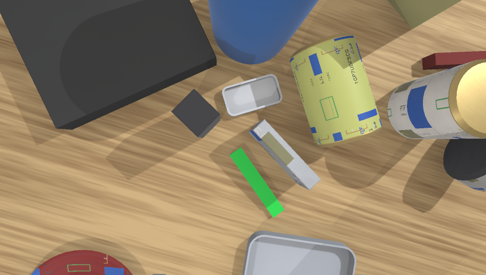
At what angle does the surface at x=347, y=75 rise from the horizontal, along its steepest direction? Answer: approximately 3°
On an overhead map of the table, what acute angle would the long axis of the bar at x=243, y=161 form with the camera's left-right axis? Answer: approximately 55°
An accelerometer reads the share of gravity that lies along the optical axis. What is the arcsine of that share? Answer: approximately 86°
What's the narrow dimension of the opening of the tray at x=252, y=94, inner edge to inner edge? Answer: approximately 3cm
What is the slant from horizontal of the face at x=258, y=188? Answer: approximately 0°
